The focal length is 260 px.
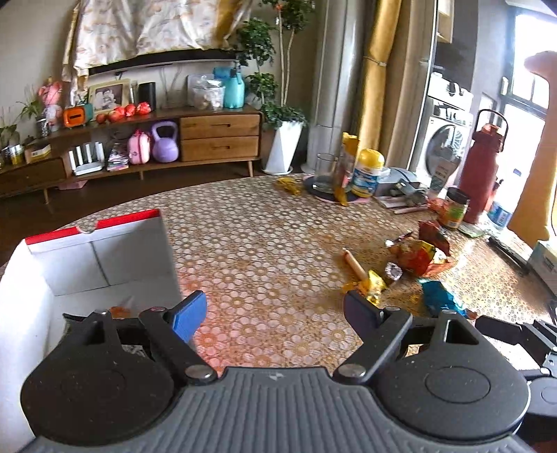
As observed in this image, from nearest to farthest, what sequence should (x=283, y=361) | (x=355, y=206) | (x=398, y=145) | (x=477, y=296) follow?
(x=283, y=361), (x=477, y=296), (x=355, y=206), (x=398, y=145)

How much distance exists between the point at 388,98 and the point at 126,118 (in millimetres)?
1644

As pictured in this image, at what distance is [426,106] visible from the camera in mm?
1333

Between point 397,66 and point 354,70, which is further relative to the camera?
point 354,70

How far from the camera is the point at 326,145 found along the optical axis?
167.3 centimetres

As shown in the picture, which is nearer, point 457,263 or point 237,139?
point 457,263

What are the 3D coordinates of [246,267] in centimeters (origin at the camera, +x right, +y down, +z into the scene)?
(-4.2, 4.9, 37.1)

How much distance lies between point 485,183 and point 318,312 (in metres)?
0.536

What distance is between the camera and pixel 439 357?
5.6 centimetres

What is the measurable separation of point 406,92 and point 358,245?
4.577 ft

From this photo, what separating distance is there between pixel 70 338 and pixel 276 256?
0.338 m

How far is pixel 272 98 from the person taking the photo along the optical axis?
1.573 m

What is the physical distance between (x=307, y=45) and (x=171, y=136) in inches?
42.48

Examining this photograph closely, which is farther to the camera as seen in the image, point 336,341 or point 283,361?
point 336,341

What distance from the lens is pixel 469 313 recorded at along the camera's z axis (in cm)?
28.7

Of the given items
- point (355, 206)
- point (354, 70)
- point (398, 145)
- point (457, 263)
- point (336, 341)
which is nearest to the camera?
point (336, 341)

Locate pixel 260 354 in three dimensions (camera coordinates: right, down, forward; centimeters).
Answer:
(-1.6, 13.2, 25.9)

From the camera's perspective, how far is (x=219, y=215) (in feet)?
1.561

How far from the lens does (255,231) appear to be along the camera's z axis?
1.452 ft

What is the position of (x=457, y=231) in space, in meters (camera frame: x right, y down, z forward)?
(0.426, -0.002, 0.502)

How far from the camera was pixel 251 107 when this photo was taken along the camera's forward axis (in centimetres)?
153.7

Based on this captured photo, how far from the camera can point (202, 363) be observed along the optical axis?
0.204ft

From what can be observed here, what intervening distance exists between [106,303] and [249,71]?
1.667 metres
